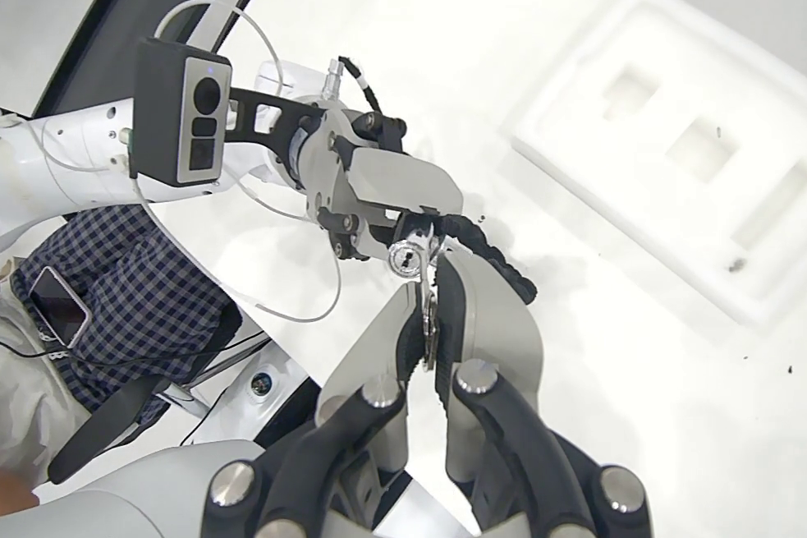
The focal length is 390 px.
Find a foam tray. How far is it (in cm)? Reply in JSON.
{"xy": [555, 108], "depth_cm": 40.3}
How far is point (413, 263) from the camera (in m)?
0.178
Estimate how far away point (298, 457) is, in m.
0.071
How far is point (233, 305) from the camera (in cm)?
70.8
